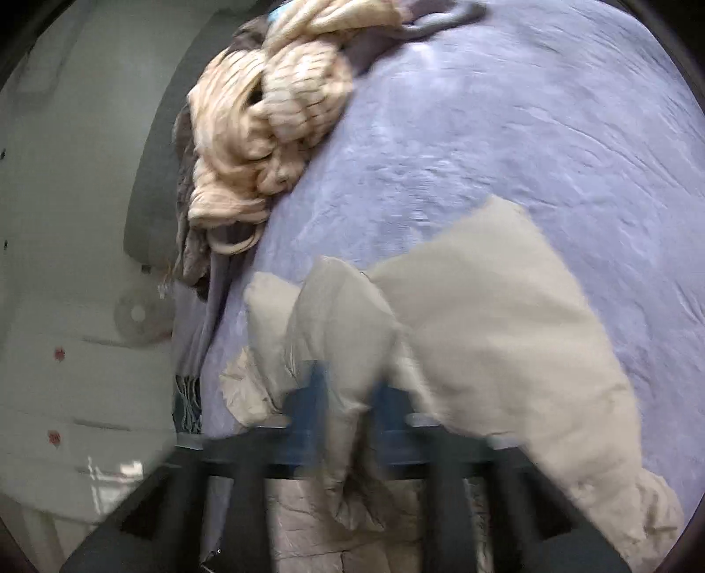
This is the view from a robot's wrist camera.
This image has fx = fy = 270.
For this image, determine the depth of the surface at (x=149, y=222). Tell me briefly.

Estimated at 1.203 meters.

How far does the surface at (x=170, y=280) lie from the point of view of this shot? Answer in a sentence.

I'd estimate 1.592 meters.

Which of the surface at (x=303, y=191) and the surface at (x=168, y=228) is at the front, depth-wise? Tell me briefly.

The surface at (x=303, y=191), by the look of it.

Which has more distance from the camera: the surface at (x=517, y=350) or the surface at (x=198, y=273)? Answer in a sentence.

The surface at (x=198, y=273) is farther.

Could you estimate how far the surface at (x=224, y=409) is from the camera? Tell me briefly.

0.516 meters or so.

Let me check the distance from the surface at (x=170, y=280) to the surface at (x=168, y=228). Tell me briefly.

About 0.444 meters.

